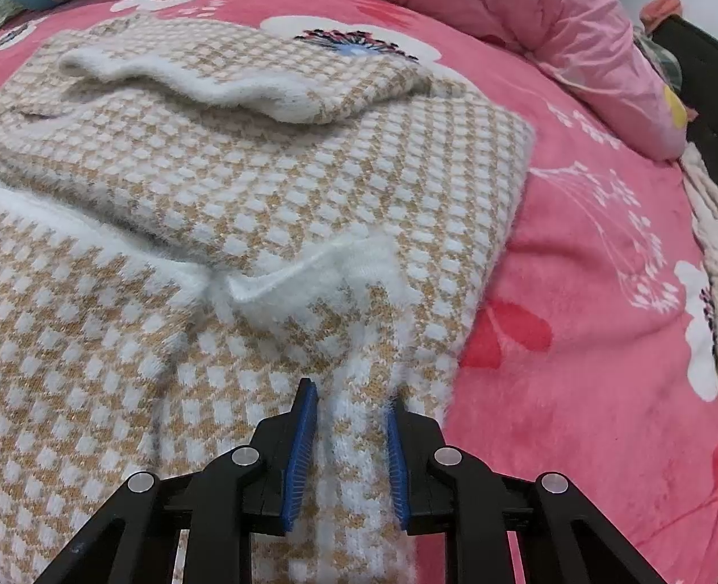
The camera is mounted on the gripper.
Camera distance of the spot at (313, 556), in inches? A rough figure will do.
Close to 3 inches.

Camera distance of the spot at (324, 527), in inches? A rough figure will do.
Close to 4 inches.

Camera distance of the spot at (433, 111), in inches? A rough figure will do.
Close to 7 inches.

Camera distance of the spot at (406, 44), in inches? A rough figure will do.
Close to 12 inches.

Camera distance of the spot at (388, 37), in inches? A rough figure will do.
Close to 12 inches.

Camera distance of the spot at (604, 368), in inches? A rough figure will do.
Close to 6 inches.

